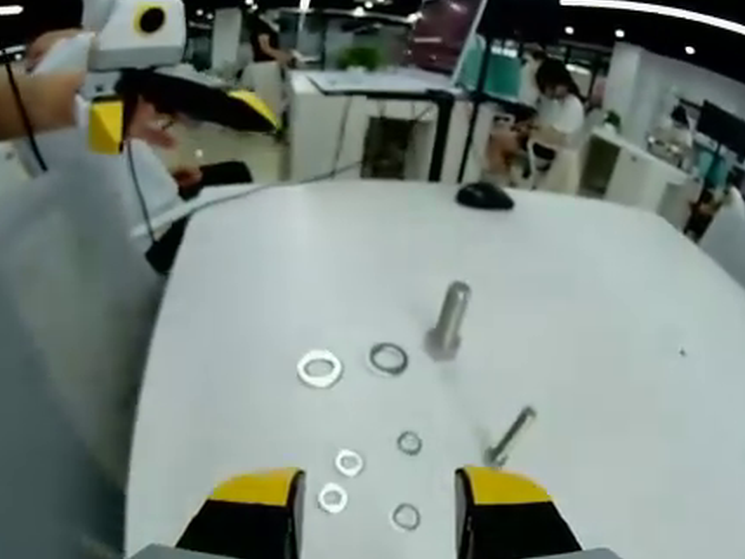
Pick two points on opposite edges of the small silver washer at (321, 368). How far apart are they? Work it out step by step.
Actual span ~ 3.4 cm
Edge pixels: (297, 368), (341, 368)
Span in pixels = 341 - 297 = 44 px
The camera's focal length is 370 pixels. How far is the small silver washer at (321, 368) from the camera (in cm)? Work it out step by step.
Distance = focal length * actual span / span in pixels = 370 * 3.4 / 44 = 28.6 cm
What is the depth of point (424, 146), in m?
2.290
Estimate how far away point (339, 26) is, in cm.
392.3
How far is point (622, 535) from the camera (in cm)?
17.7
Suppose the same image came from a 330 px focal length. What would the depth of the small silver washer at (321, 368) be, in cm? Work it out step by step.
Distance = focal length * actual span / span in pixels = 330 * 3.4 / 44 = 25.5 cm
